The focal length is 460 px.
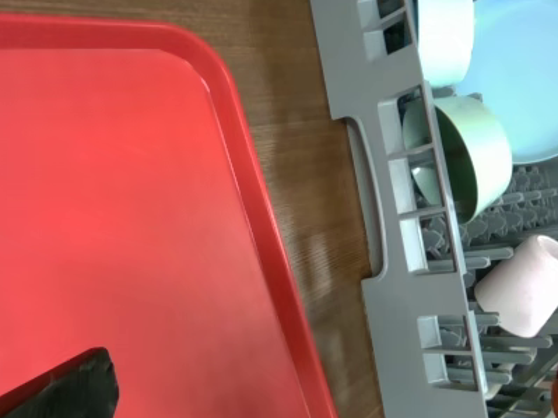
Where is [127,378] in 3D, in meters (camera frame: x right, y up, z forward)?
(-0.087, -0.099, 0.279)

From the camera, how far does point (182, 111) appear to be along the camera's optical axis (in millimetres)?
330

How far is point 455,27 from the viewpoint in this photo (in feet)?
1.151

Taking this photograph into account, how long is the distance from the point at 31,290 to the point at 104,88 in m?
0.127

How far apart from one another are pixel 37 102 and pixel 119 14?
0.086m

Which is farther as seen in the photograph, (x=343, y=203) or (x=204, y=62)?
(x=343, y=203)

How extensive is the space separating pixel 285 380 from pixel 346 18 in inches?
12.07

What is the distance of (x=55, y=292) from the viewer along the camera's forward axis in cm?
26.5

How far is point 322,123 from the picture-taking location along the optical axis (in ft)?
1.360

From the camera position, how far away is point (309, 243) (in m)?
0.382

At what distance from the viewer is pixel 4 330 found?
0.249m

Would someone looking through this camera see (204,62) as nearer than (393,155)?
Yes

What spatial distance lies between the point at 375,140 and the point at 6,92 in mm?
258

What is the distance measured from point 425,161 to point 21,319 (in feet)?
0.950

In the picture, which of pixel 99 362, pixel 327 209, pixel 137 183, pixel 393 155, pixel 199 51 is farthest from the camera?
pixel 327 209

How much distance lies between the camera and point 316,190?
397 millimetres

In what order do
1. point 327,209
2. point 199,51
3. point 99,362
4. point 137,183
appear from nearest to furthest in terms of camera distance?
1. point 99,362
2. point 137,183
3. point 199,51
4. point 327,209

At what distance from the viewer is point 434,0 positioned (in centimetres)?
34.6

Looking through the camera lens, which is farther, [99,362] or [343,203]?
[343,203]

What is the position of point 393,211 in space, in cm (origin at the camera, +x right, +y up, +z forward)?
(9.8, -0.2, 37.6)

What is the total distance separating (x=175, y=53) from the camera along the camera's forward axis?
333mm

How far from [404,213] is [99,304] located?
23.4 cm

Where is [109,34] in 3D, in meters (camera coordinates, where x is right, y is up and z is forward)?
(-0.104, 0.109, 0.299)
